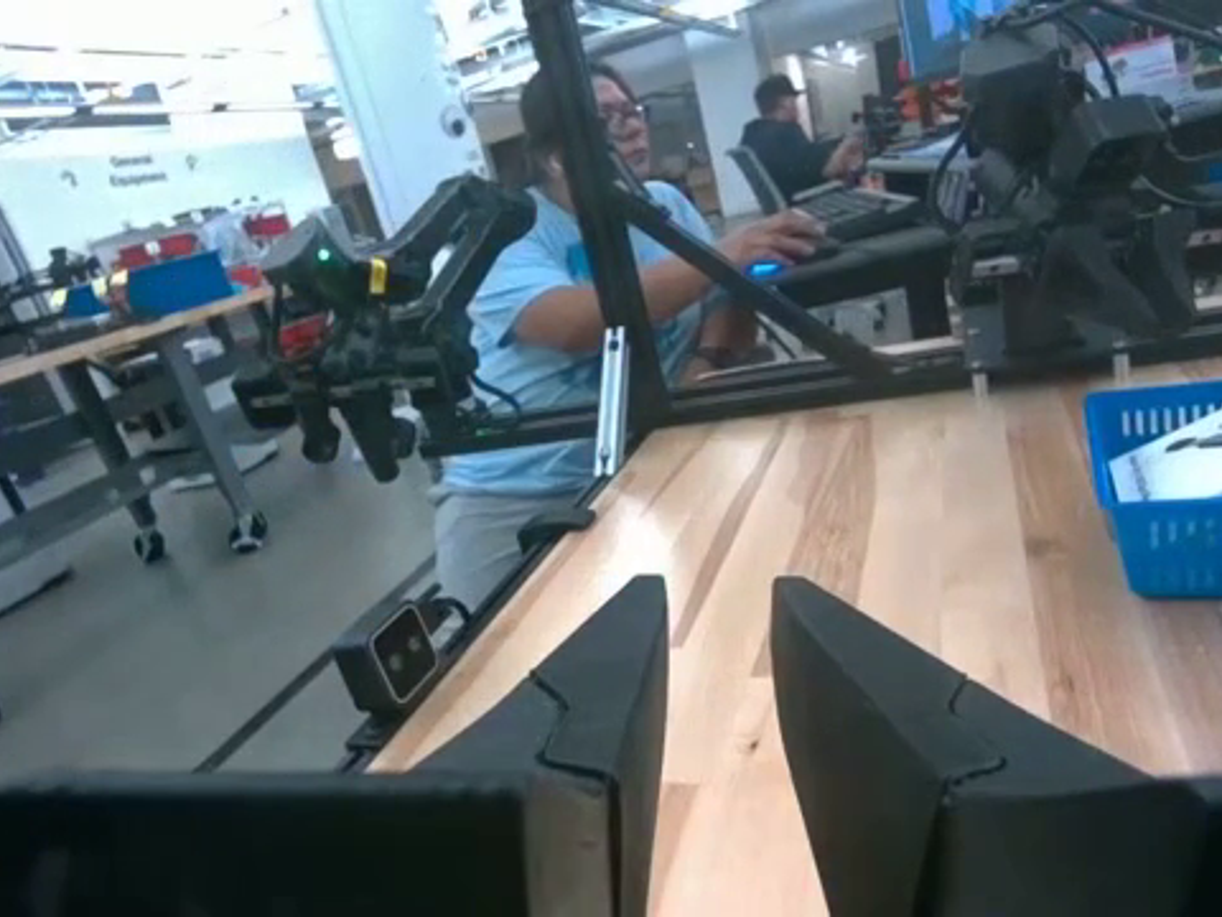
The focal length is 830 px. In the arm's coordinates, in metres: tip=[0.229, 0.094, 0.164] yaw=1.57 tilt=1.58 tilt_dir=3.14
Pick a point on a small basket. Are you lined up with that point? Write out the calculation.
Small basket: pixel (1207, 548)
Going straight down, the gripper lands: below the picture
Gap right in the picture ≈ 0.215 m
Gap up in the picture ≈ 0.236 m
Picture right, in the arm's axes = (cos(yaw), sin(yaw)) = (cos(1.57), sin(1.57)) = (0.001, 1.000)
Picture up, in the arm's axes = (-sin(yaw), cos(yaw)) = (-1.000, 0.001)
Move = gap right × picture right + gap up × picture up = 0.215 × (0.001, 1.000) + 0.236 × (-1.000, 0.001) = (-0.236, 0.215) m
New position = tip + move = (0.229, 0.094) + (-0.236, 0.215) = (-0.007, 0.309) m
Distance to move = √((-0.236)² + 0.215²) = 0.319 m
Lined up (within 0.02 m)? 0.319 ≥ 0.02, so no
